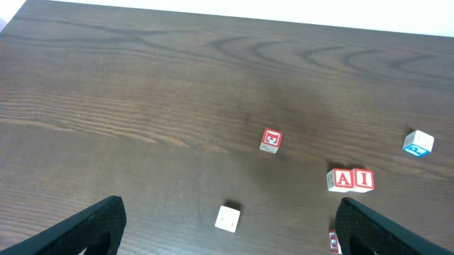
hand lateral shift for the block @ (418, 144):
Right by 32.2 cm.
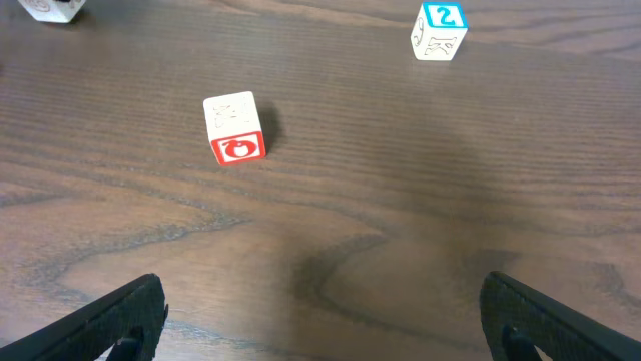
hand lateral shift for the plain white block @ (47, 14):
Left by 20.7 cm.
